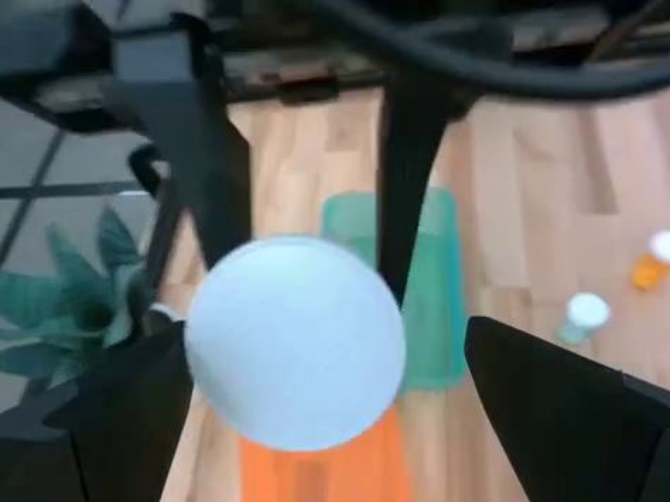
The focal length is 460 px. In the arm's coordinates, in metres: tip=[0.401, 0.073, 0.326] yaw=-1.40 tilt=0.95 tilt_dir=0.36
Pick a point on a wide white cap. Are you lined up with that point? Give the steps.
Wide white cap: pixel (293, 325)
Spot straight below the gripper: (329, 338)
Offset right in the picture ≈ -0.004 m
Offset up in the picture ≈ -0.006 m (measured in the arm's xy plane; from this camera angle, the point appears above the landing spot)
Picture right, in the arm's axes = (cos(yaw), sin(yaw)) = (cos(-1.40), sin(-1.40)) = (0.170, -0.985)
Picture up, in the arm's axes = (-sin(yaw), cos(yaw)) = (0.985, 0.170)
Move = offset right × picture right + offset up × picture up = -0.004 × (0.170, -0.985) + (-0.006) × (0.985, 0.170) = (-0.007, 0.003) m
Goal = tip + move = (0.401, 0.073) + (-0.007, 0.003) = (0.394, 0.076) m
Distance to move = √((-0.007)² + 0.003²) = 0.008 m
Lined up (within 0.02 m)? 0.008 < 0.02, so yes
